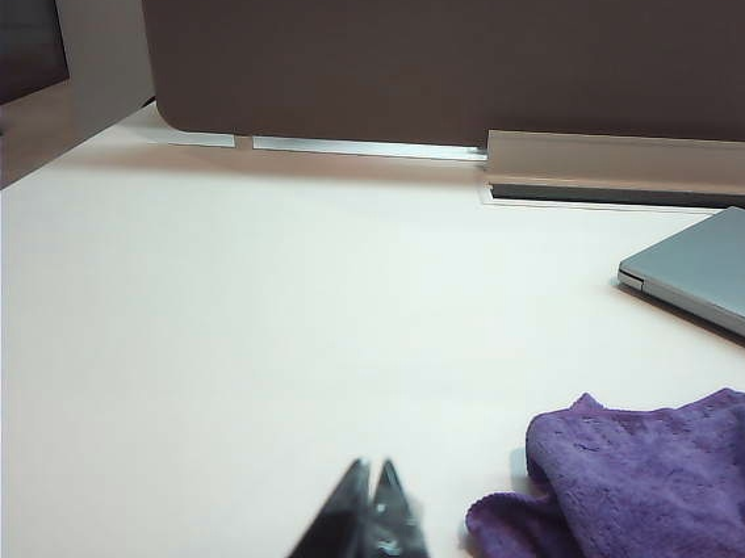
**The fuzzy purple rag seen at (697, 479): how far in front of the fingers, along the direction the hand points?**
Approximately 13.2 cm.

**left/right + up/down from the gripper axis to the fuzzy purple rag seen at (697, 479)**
It's 13.4 cm right and 15.7 cm down.

